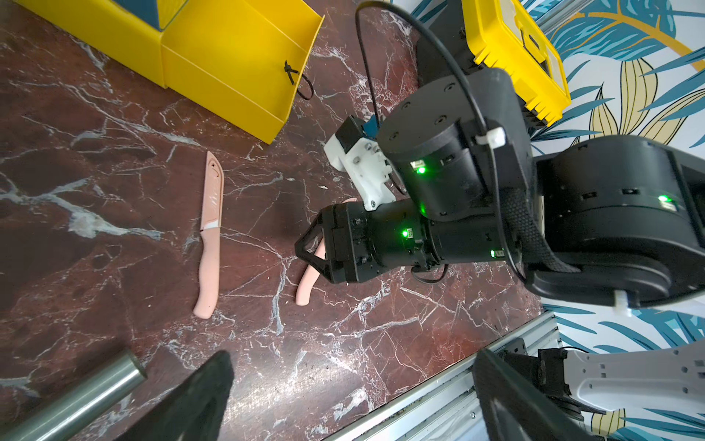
**Along the optical axis, what's the offset from the spot at pixel 593,287 to the spot at pixel 603,37, in cm?**
about 48cm

**What depth does the camera see the spot at pixel 463,40 at, in cm?**
about 45cm

**Depth of the spot at pixel 424,311 from the viewer, in cm?**
about 43cm

**Estimate, in the real 3D scene, the distance from the spot at pixel 463,40 to the spot at pixel 424,311. (in cm)**
about 47cm

**camera to the spot at pixel 404,142 longer than camera to the spot at pixel 195,148? Answer yes or no.**
no

**Tell me the distance from the camera to the spot at pixel 211,399. (in cm)**
about 8cm

**What's the straight distance from the spot at pixel 211,399 over to the spot at pixel 603,37, in cm?**
about 97cm

